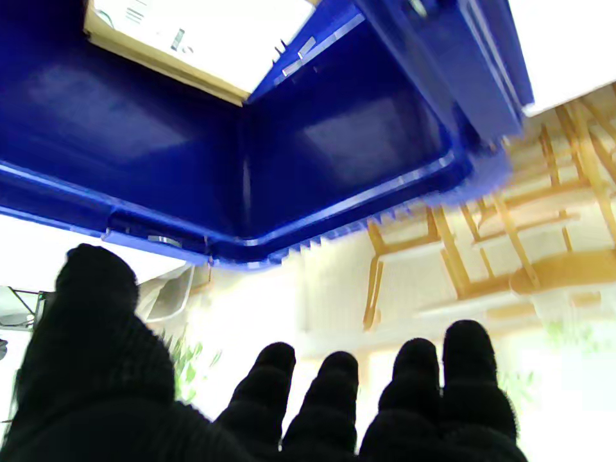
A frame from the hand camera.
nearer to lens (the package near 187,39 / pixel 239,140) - the package near 187,39
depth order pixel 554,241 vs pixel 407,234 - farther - pixel 407,234
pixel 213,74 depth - 23.1 centimeters
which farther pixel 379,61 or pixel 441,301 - pixel 441,301
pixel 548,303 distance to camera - 49.3 centimeters
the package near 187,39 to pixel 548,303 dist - 54.6 centimeters
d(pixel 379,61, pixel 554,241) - 47.5 centimeters
